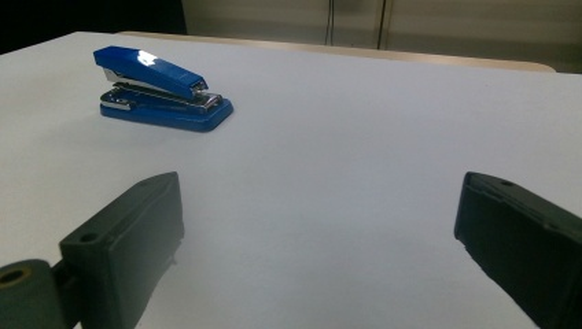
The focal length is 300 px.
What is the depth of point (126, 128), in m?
0.276
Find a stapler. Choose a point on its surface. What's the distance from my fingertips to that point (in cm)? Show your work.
Where the fingertips would meet: pixel (314, 181), depth ≈ 11.2 cm
Stapler: pixel (158, 96), depth ≈ 27.5 cm
Ahead = object depth − fingertip depth = 27.5 − 11.2 = 16.3 cm
Right of the fingertips ≈ -13.1 cm
Down from the fingertips ≈ -6.9 cm
Straight-line distance = √(ahead² + right² + down²) = √(16.3² + (-13.1)² + (-6.9)²) = 22.0 cm
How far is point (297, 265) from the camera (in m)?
0.157
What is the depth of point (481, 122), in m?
0.253
